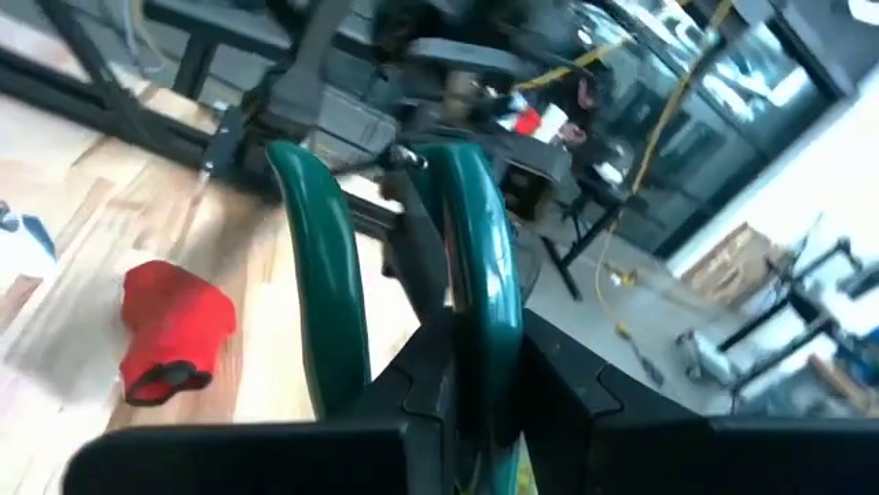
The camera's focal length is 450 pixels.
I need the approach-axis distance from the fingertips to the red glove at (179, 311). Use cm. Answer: 22.6 cm
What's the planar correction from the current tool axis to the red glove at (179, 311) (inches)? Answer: 9.2 in to the left / 4.8 in down
